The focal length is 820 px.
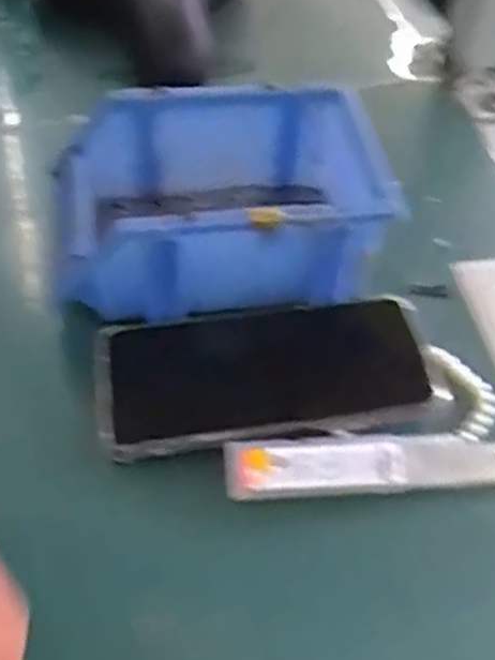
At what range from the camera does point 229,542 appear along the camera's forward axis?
1.249 feet

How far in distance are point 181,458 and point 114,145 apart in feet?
0.650

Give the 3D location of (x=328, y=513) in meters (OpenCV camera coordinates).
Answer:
(0.038, 0.086, 0.387)

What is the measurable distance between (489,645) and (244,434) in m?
0.138

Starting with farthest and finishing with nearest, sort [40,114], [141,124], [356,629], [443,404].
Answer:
1. [40,114]
2. [141,124]
3. [443,404]
4. [356,629]

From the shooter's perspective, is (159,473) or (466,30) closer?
(159,473)

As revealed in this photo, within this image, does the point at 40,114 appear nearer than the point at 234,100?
No

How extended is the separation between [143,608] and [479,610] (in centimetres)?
14.8

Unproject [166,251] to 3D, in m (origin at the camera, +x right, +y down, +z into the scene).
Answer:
(-0.040, -0.039, 0.407)

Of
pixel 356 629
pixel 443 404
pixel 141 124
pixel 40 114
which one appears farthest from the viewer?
pixel 40 114

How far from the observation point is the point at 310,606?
0.371 metres

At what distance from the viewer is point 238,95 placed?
474 mm

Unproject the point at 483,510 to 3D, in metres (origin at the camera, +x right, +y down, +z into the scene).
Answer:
(0.111, 0.085, 0.390)

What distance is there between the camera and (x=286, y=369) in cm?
45.1

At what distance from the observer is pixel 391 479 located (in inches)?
15.00

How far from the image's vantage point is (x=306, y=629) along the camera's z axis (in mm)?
369

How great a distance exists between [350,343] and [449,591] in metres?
0.138

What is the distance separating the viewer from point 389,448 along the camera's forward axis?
38.5cm

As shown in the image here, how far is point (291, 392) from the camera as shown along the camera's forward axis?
456 mm

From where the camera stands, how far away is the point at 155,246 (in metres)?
0.402

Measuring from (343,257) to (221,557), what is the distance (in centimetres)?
16.6

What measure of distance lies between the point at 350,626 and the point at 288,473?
71 mm

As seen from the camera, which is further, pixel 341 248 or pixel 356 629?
pixel 341 248
